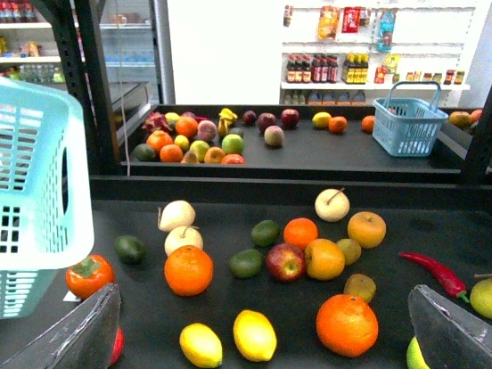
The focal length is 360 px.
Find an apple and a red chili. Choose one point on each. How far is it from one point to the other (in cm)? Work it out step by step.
Apple: at (285, 262), depth ≈ 73.6 cm
Red chili: at (433, 272), depth ≈ 76.8 cm
Offset in the image plane ≈ 32.9 cm
Depth offset = 76.8 - 73.6 = 3.2 cm
Straight-line distance = √(offset in the image plane² + depth offset²) = √(32.9² + 3.2²) = 33.1 cm
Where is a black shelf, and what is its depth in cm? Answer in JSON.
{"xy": [144, 304], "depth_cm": 71.1}
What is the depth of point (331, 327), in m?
0.580
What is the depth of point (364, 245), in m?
0.855
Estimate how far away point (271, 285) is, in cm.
75.2
